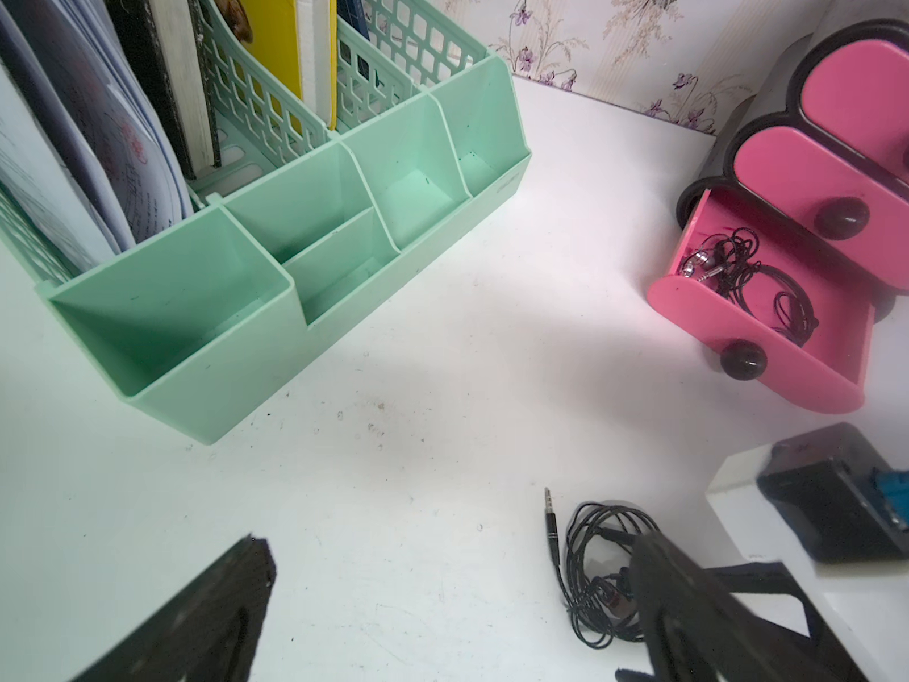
Aiming the tool tip at the drawer at pixel 845,207 without moving forward requires 29 cm right and 4 cm up.
Aiming the tool tip at the dark book at pixel 159,34 without moving forward requires 17 cm left and 14 cm up.
From the lens, the dark book at pixel 159,34 is about 23 cm away.
The axial distance from the jaws to the round black knob at pixel 742,356 is 20 cm.
